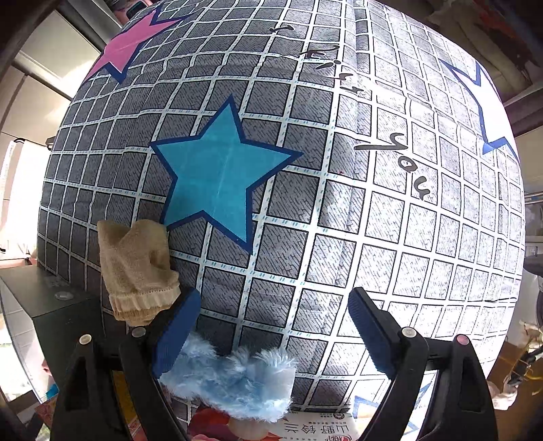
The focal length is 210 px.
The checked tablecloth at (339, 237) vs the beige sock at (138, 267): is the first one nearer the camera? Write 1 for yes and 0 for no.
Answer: 0
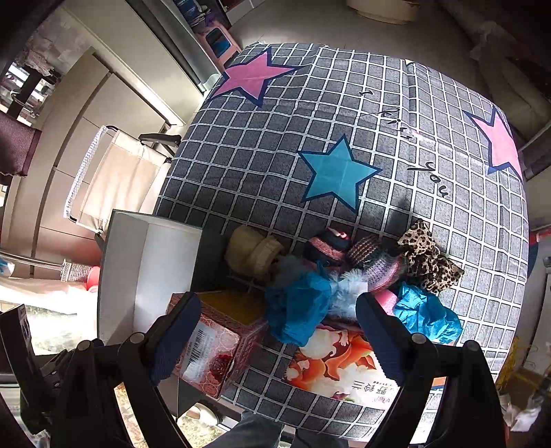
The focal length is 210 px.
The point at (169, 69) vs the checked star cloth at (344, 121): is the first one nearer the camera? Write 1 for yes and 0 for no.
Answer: 0
